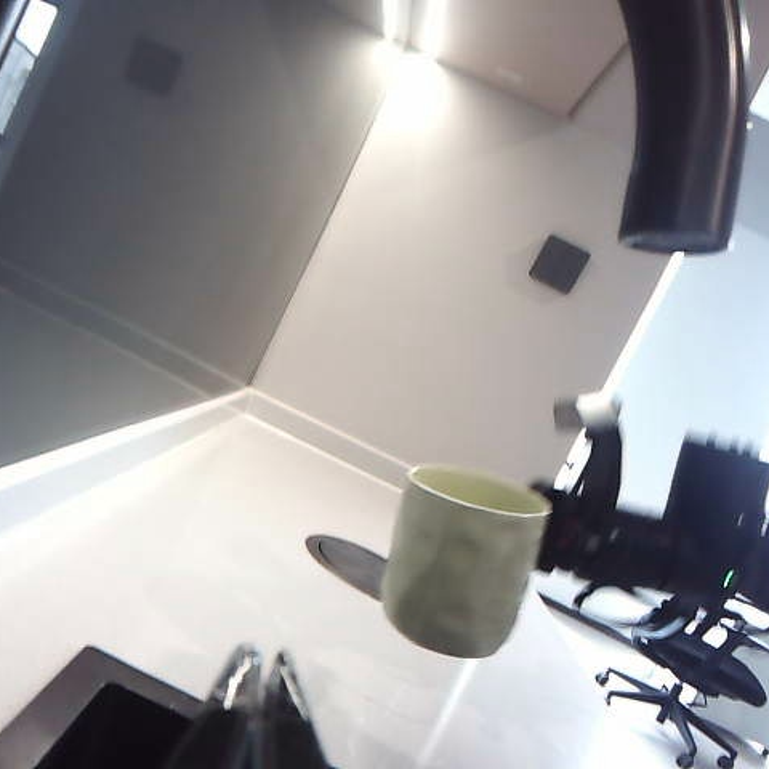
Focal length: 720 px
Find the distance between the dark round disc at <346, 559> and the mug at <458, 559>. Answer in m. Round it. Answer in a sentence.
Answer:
A straight line from the dark round disc at <346, 559> to the mug at <458, 559> would be 0.46 m long.
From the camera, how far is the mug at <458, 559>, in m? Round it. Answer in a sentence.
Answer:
The z-distance from the camera to the mug at <458, 559> is 0.41 m.
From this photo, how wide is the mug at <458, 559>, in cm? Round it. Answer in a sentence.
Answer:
Measured across, the mug at <458, 559> comes to 8 cm.
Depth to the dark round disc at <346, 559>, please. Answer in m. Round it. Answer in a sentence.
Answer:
The estimated depth of the dark round disc at <346, 559> from the camera is 0.85 m.
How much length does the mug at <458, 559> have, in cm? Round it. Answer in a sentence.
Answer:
End to end, the mug at <458, 559> spans about 12 cm.
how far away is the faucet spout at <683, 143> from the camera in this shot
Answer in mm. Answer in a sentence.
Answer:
The camera is separated from the faucet spout at <683, 143> by 155 mm.
